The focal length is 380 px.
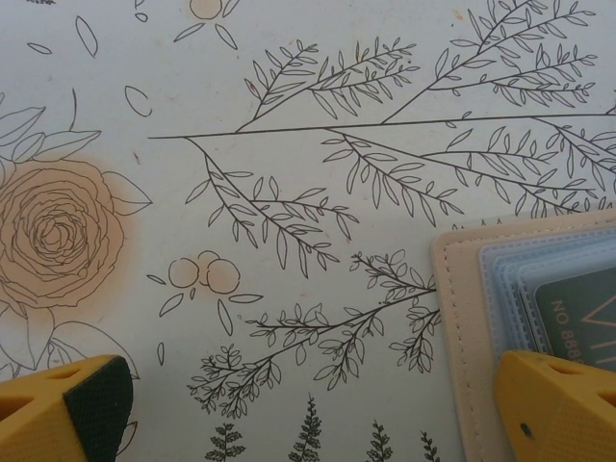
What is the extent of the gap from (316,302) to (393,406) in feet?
0.110

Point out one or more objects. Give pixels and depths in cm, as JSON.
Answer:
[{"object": "dark card", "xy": [577, 303], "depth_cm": 9.3}, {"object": "open card holder", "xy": [459, 327], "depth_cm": 10.0}]

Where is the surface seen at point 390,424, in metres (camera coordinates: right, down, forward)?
(0.022, 0.050, 0.098)

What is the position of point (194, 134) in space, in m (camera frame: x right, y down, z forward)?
(-0.030, -0.027, 0.105)

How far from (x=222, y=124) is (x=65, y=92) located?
0.151 ft

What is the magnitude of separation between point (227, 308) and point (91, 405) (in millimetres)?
36

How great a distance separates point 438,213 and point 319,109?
4.3 centimetres

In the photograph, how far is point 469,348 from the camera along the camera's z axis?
3.91 inches

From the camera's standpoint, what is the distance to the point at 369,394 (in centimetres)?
9.9

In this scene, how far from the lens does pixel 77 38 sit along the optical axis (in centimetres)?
10.8

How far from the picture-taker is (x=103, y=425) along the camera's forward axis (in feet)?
0.274

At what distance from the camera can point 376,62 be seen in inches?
4.18

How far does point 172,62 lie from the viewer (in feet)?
0.350

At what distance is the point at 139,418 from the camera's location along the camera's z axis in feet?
0.323

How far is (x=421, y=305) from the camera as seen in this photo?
0.100m
